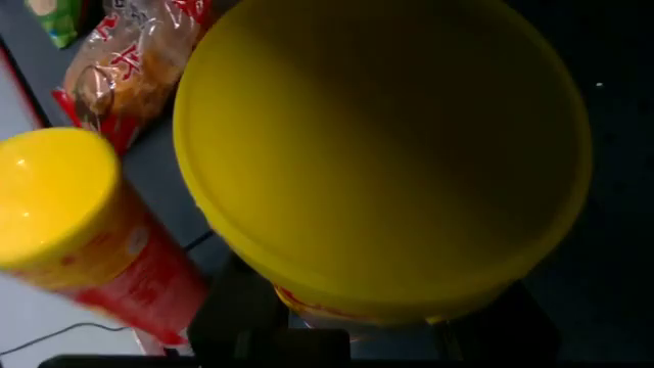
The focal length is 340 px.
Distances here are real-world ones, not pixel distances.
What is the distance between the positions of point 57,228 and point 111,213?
0.060 ft

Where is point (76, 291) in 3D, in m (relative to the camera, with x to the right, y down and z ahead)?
(-0.114, 0.048, 0.154)

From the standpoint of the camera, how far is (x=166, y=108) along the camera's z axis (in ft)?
1.475

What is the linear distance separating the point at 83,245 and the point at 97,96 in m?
0.326

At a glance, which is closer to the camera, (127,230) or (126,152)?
(127,230)

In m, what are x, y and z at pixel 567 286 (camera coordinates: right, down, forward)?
(0.197, 0.081, 0.275)

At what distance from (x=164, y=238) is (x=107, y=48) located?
0.329 metres

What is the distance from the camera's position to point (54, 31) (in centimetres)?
51.0

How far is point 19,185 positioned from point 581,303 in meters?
0.366

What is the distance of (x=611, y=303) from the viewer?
26.1 cm

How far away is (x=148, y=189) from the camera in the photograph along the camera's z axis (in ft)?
1.276

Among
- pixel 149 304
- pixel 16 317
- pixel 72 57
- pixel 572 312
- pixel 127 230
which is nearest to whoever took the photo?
pixel 127 230

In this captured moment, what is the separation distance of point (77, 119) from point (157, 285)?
0.338 metres

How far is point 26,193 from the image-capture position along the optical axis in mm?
135

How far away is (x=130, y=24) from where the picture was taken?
39.7cm

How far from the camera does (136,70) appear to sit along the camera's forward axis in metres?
0.380

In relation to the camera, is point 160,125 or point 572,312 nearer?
point 572,312

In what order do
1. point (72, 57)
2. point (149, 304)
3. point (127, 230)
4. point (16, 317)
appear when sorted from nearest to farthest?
point (127, 230) < point (149, 304) < point (16, 317) < point (72, 57)

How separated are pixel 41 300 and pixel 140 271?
30.6 centimetres

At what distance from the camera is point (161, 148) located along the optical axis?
0.424 m

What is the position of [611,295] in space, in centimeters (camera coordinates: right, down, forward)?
(21.9, 8.4, 26.0)

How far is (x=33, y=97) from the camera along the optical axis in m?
0.483

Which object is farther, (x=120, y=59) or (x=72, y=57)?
(x=72, y=57)
